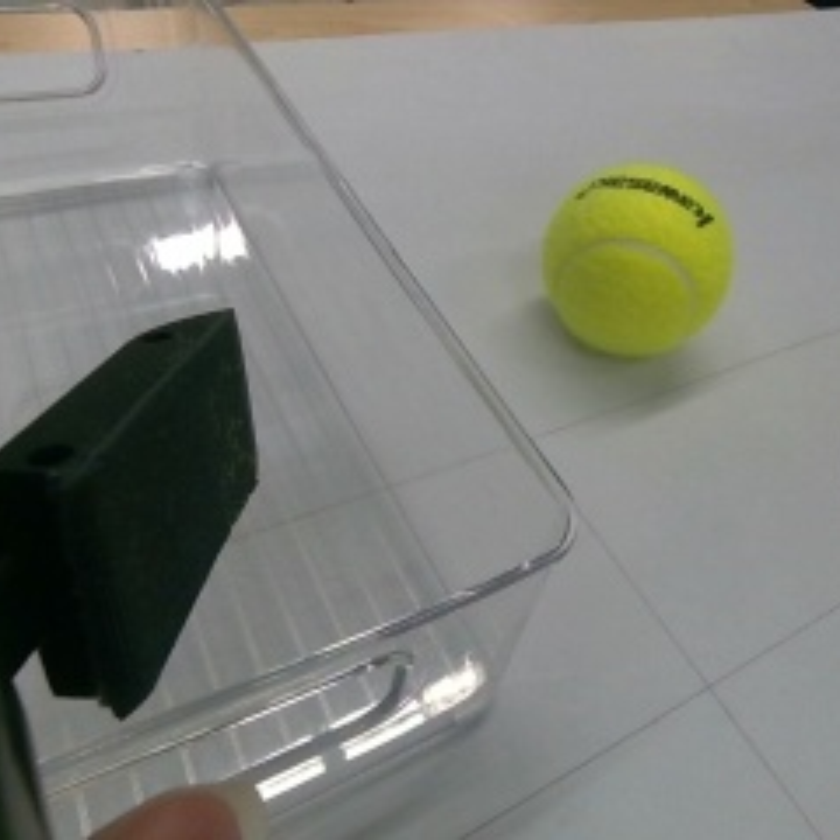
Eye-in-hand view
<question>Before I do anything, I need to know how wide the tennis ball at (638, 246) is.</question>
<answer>0.061 m</answer>
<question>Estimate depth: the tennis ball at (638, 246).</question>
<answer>0.239 m</answer>
